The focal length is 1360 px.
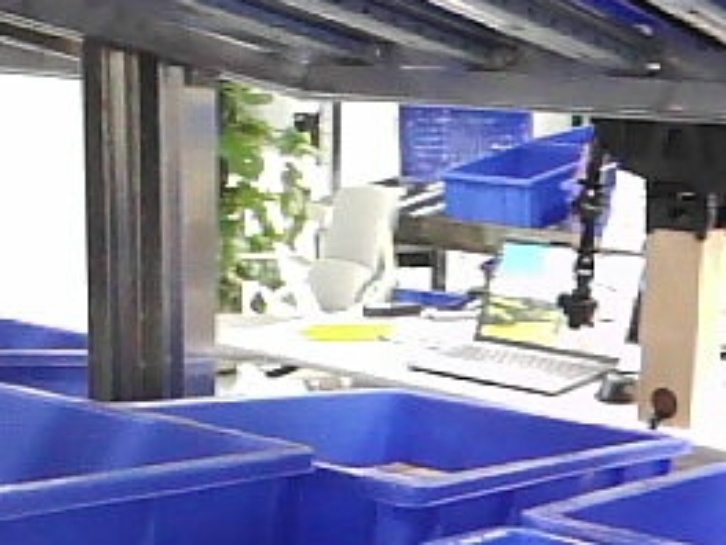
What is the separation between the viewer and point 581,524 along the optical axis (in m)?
0.75

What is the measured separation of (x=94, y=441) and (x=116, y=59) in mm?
376

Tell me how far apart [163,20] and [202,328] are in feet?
0.88

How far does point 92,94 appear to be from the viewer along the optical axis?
118.6 centimetres

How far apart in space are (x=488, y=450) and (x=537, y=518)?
461 millimetres

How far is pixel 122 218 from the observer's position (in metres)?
1.18

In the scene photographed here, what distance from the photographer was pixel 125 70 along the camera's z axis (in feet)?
3.81

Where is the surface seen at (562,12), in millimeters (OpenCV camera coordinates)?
(138, -180, 945)

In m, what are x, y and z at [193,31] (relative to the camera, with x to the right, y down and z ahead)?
(-0.132, -0.190, 1.125)

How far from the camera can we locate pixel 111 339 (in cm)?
120.0

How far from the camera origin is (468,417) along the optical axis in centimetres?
124.0

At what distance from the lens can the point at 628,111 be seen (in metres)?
1.09

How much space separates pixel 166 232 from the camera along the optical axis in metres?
1.18

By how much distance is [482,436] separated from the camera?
1226 millimetres

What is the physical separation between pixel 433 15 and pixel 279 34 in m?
0.16

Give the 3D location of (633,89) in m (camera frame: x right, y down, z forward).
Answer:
(0.214, -0.146, 1.071)
